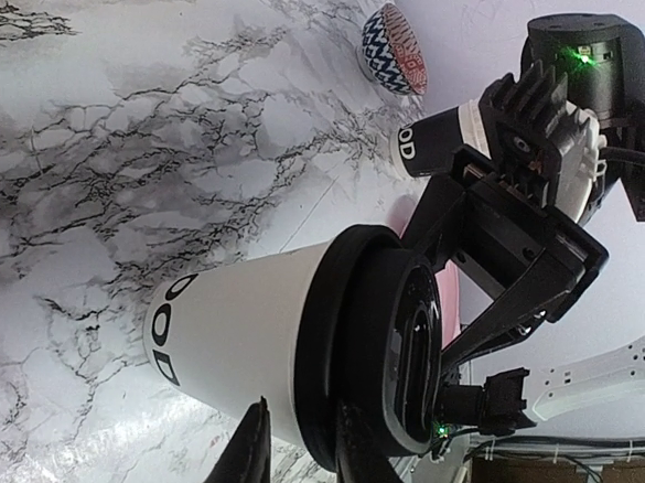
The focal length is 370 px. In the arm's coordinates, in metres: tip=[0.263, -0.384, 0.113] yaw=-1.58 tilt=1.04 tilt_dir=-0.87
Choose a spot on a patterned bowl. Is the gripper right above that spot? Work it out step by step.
Patterned bowl: pixel (391, 61)
Where the gripper would land: (302, 419)
Gap right in the image ≈ 0.236 m
Gap up in the image ≈ 0.263 m
Image right, in the arm's axes = (cos(yaw), sin(yaw)) = (cos(-1.58), sin(-1.58)) = (-0.009, -1.000)
Image up, in the arm's axes = (-sin(yaw), cos(yaw)) = (1.000, -0.009)
Move = gap right · image right + gap up · image up = 0.236 · (-0.009, -1.000) + 0.263 · (1.000, -0.009) = (0.261, -0.238) m
Goal = tip + move = (0.263, -0.384) + (0.261, -0.238) = (0.524, -0.622) m
Distance to move = √(0.261² + (-0.238)²) = 0.353 m
Lined up (within 0.02 m)? 0.353 ≥ 0.02, so no
